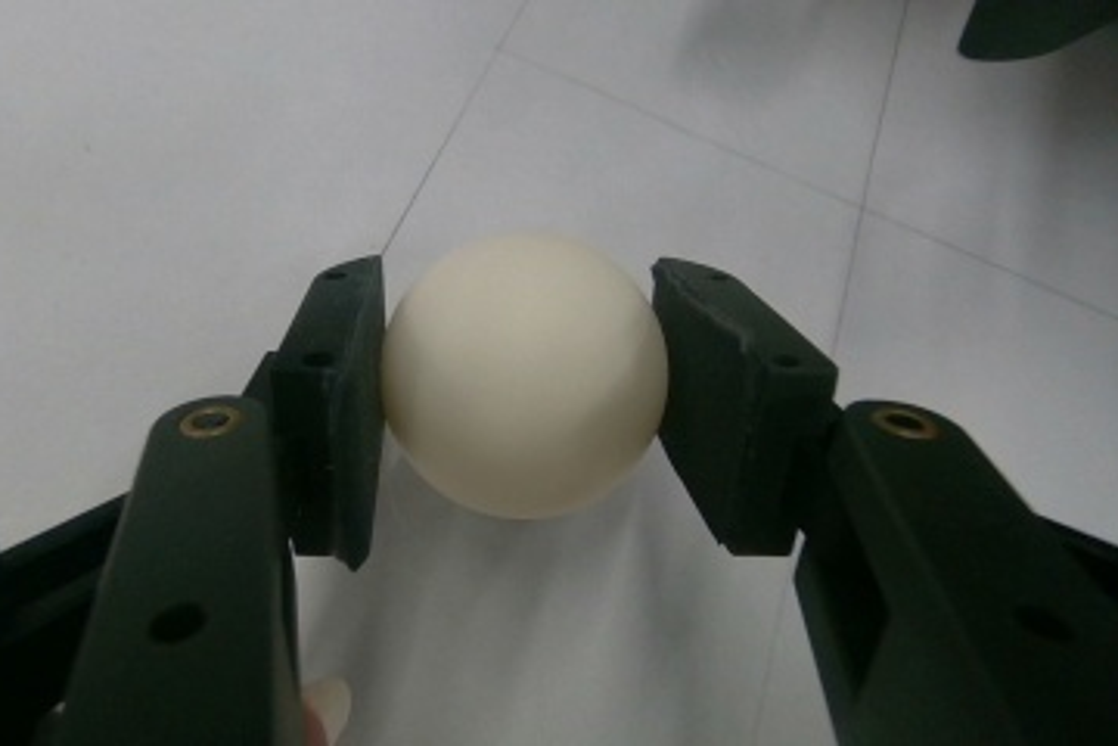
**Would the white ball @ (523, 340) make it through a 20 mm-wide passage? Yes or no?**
No

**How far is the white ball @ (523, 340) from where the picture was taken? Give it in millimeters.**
73 mm

